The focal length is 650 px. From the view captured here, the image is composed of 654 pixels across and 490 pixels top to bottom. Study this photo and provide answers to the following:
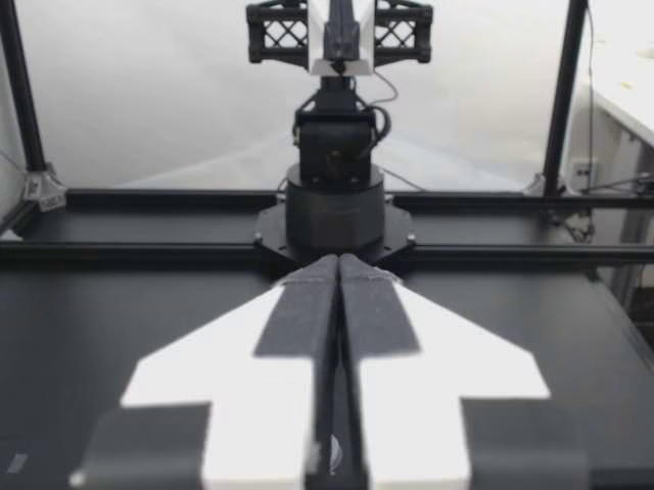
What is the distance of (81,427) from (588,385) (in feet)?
1.466

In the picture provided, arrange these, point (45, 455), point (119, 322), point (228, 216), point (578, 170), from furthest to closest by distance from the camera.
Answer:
point (578, 170)
point (228, 216)
point (119, 322)
point (45, 455)

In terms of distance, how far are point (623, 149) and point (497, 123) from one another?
27.5 cm

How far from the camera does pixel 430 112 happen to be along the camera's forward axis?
1021mm

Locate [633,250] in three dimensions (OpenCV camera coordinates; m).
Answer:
(0.352, 0.011, 0.803)

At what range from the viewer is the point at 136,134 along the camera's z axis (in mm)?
1007

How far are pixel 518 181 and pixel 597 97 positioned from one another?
21.8 centimetres

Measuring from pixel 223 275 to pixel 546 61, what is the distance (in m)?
0.583

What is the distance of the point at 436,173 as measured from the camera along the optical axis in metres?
1.065

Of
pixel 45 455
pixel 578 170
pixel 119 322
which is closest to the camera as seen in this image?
pixel 45 455

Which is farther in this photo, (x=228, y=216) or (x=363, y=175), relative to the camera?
(x=228, y=216)

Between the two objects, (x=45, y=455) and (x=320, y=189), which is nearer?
(x=45, y=455)

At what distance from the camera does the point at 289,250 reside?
0.766 meters

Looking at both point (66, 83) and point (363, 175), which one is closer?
point (363, 175)

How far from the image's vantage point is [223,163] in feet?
3.398

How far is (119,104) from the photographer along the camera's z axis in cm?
98.4

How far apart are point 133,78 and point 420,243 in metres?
0.497

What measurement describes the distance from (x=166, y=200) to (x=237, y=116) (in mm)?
171

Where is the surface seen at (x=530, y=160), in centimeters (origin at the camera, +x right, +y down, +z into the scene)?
(29.8, -13.1, 105.9)

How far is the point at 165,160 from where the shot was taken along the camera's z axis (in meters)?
1.030

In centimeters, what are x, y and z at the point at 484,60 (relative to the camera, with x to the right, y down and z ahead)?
(20.8, -27.4, 98.7)

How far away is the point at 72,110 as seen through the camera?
0.981 m

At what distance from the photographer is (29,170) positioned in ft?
3.068
